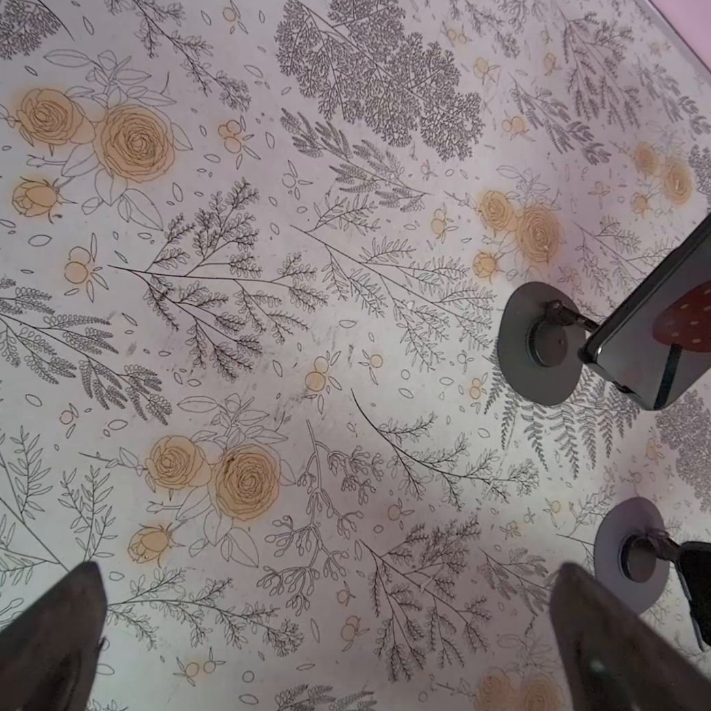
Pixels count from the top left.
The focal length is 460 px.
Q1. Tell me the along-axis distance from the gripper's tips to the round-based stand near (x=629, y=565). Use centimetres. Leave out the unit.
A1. 16.5

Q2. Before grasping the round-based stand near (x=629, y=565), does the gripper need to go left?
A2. no

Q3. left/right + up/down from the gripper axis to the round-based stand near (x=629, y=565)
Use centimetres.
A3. right: 22.1, down: 21.9

